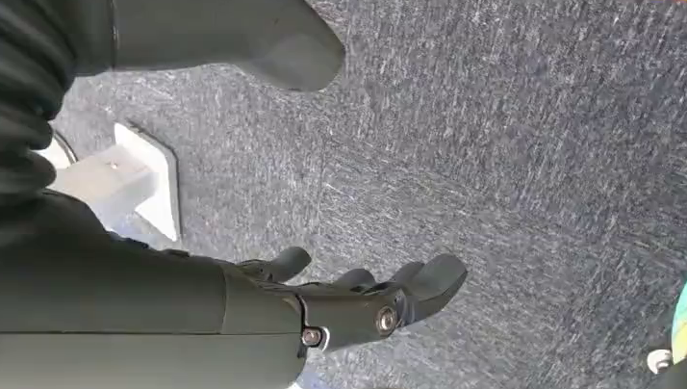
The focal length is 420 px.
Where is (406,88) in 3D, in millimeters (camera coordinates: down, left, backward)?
(-169, -100, -665)

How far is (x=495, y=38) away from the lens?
22.02 inches

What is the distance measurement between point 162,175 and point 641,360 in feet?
3.858

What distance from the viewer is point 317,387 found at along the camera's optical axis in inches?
46.54

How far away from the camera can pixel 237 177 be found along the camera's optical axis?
1.025 meters

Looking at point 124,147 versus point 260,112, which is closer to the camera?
point 260,112

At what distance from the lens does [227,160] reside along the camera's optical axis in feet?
3.356

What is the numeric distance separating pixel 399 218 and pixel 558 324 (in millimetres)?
317

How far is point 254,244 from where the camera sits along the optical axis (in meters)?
1.090

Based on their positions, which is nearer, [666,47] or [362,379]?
[666,47]

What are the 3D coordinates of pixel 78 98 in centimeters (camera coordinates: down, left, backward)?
(-31.5, 87.3, -138.3)

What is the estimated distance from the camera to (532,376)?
72.6cm

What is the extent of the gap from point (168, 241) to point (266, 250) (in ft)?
1.567

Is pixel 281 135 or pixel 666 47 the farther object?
pixel 281 135

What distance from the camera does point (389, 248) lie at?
818mm

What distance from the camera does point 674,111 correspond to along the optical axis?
18.63 inches

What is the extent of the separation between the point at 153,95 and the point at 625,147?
106.3 cm

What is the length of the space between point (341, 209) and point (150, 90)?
642 millimetres

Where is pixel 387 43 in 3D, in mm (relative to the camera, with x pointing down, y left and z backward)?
(-235, -69, -656)

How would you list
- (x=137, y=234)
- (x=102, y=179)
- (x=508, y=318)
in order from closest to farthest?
(x=508, y=318), (x=102, y=179), (x=137, y=234)

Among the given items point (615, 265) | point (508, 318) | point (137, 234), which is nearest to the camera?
point (615, 265)

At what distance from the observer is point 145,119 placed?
1.180m

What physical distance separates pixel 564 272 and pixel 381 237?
32.9cm
